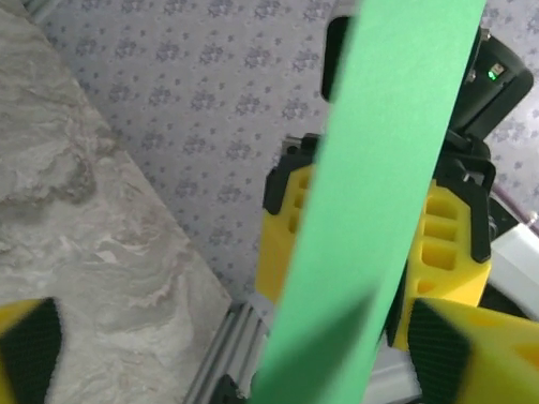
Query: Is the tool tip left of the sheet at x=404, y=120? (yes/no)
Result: Yes
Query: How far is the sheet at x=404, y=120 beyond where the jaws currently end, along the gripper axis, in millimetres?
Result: 11
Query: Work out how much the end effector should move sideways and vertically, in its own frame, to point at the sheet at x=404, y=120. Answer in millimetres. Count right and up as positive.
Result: 34, 43
